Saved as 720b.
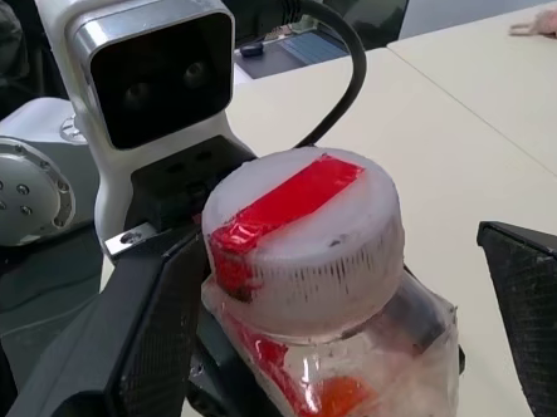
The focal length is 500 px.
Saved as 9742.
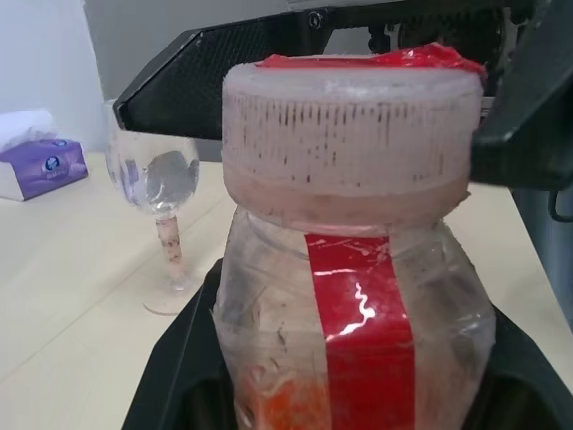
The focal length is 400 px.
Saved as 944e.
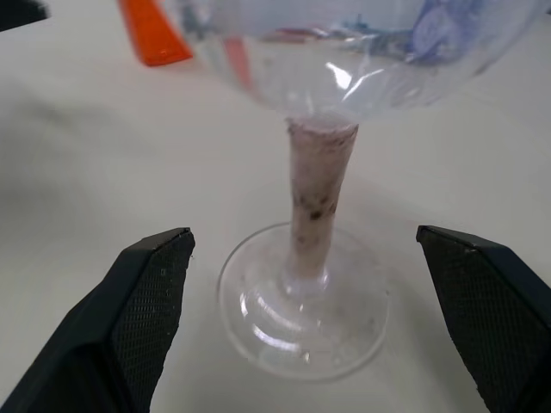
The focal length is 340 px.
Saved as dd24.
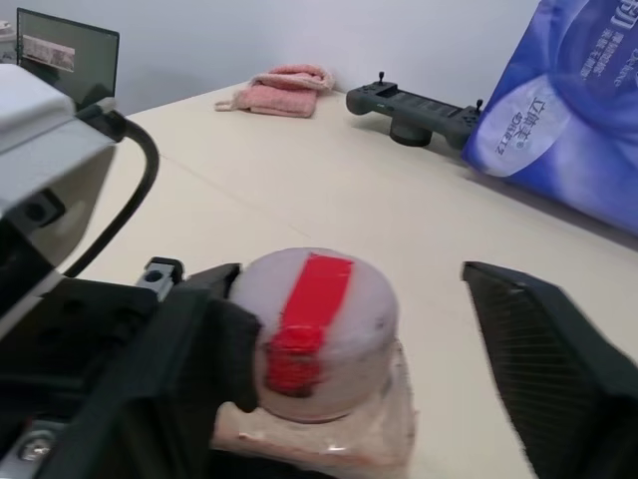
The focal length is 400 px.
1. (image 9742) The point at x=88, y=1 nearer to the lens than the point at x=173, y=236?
no
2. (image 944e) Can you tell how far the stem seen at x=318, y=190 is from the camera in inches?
Close to 3.3 inches.
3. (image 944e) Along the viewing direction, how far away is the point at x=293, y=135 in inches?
3.0 inches or so.
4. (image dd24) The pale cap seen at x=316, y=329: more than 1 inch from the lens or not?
yes
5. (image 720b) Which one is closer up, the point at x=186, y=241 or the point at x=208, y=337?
The point at x=186, y=241 is in front.
